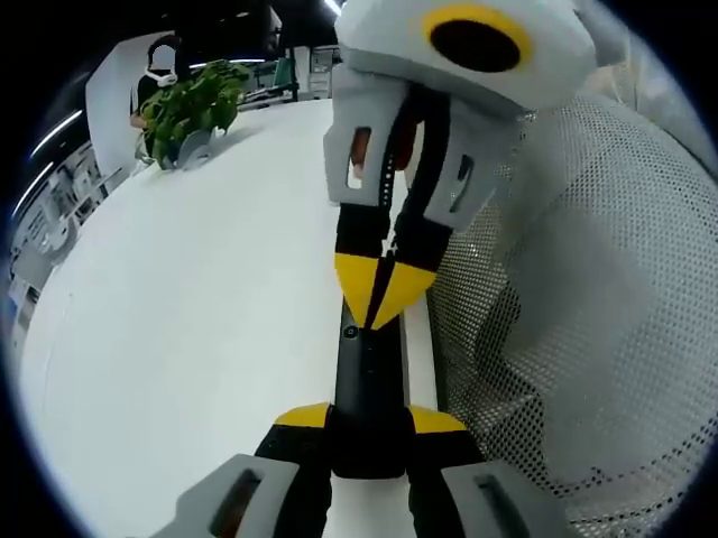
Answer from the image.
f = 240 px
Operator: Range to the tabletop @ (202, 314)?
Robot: about 161 millimeters
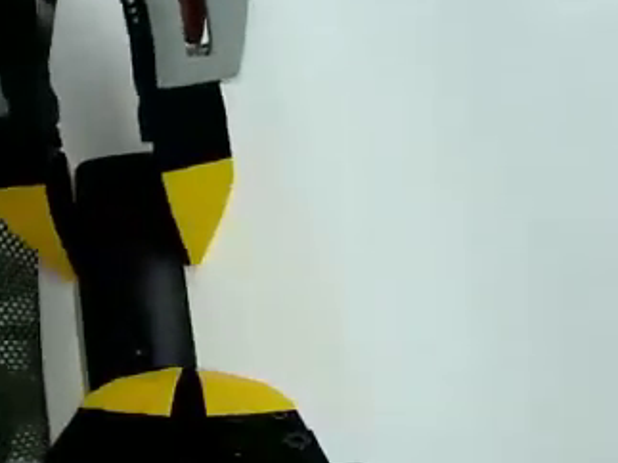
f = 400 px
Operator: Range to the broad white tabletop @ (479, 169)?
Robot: about 185 millimeters
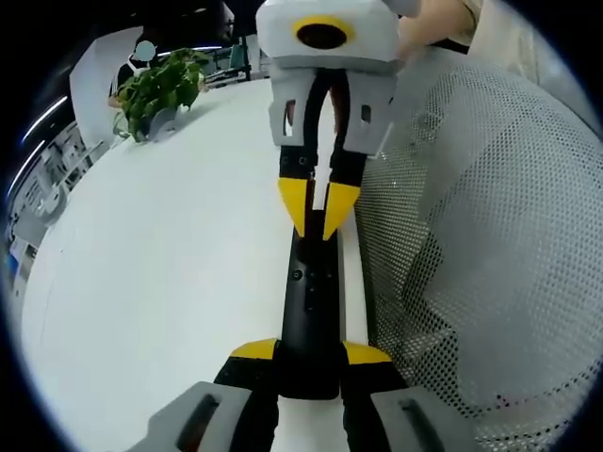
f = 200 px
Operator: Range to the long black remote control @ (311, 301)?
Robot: about 132 millimeters
